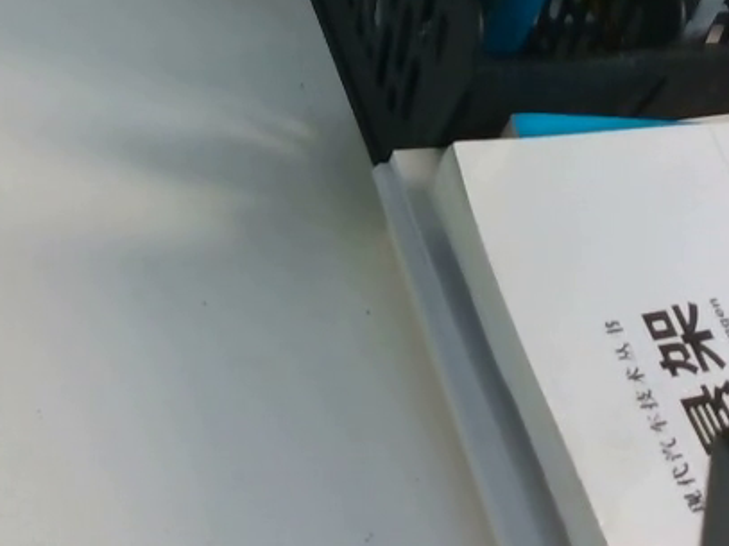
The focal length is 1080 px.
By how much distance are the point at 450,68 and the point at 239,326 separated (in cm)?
11.8

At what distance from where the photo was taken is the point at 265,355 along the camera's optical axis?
1.258 feet

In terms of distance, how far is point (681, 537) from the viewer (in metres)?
0.297

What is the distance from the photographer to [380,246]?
0.419m

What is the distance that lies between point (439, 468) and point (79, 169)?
17.2cm

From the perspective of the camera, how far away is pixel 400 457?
0.376 m

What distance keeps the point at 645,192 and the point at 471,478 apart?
0.376ft

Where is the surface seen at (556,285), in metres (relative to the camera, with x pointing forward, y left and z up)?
(0.327, -0.058, -0.004)

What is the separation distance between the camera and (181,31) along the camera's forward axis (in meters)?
0.456

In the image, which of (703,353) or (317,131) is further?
(317,131)

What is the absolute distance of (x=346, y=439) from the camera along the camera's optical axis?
37.4cm

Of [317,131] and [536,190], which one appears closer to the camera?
[536,190]

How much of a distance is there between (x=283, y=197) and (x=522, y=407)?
0.150 m

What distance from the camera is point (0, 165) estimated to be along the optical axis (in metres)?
0.395

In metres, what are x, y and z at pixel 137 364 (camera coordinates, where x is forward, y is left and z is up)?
(0.369, 0.077, -0.031)

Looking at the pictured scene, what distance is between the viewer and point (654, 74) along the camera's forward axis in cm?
37.5

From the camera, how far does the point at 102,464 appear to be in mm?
347

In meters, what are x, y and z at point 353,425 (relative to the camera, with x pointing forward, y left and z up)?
(0.378, 0.004, -0.053)

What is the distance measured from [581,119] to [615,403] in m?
0.114

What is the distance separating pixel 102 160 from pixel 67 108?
27 mm
